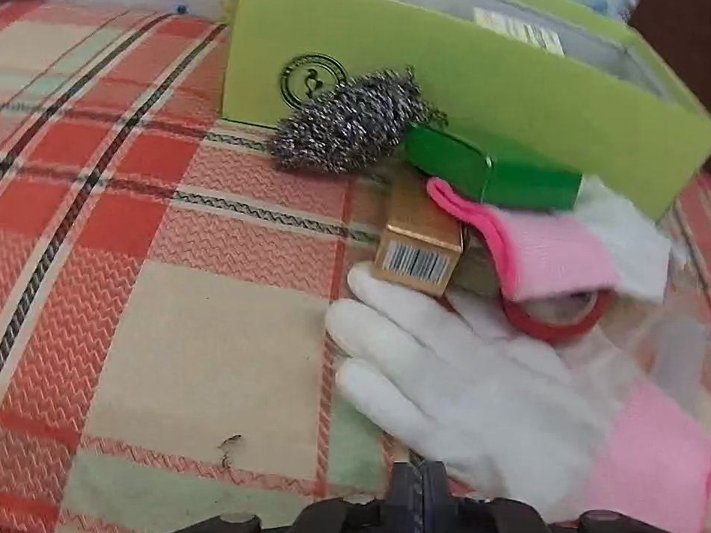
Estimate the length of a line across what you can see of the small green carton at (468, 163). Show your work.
Real size ~ 8.2 cm
Endpoints: (404, 149), (578, 188)
Size in pixels = sqrt((578 - 404)**2 + (188 - 149)**2) = 178 px
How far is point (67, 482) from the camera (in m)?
0.141
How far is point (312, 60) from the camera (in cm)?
24.5
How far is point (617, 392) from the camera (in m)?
0.222
